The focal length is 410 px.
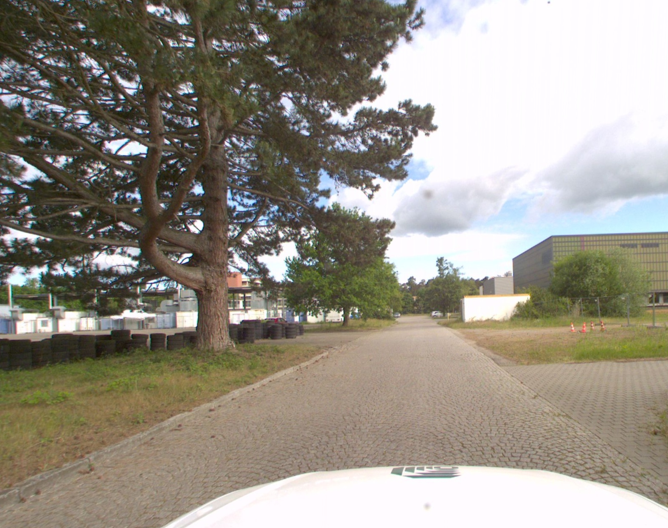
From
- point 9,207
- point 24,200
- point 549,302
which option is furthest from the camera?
point 549,302

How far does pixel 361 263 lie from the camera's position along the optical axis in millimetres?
20003

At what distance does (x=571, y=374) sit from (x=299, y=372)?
7.16m

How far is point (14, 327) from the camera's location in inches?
3563

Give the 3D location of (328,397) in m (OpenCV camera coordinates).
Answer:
(-0.07, 2.43, 7.54)

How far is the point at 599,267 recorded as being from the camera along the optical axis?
105 ft

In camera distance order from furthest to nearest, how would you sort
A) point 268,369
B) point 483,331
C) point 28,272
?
point 483,331 → point 28,272 → point 268,369

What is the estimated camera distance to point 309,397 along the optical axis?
25.4ft

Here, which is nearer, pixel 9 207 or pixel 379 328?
pixel 9 207

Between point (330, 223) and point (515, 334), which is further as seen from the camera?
point (515, 334)

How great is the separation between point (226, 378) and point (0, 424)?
4288mm

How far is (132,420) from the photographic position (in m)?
6.31

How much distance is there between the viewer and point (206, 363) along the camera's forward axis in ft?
40.5

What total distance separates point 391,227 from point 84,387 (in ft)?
42.2

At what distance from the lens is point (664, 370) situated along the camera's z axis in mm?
7523

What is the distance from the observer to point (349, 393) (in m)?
7.74

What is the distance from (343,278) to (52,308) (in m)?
67.5

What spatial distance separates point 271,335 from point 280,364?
15.6m

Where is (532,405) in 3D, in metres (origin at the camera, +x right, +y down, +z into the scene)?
(3.07, 2.15, 5.73)

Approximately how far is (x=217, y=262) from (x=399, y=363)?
6785mm

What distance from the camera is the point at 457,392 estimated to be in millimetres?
7102

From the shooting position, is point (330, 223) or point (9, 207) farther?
point (330, 223)

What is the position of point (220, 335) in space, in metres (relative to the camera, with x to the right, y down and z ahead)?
(-3.52, 2.35, 14.26)
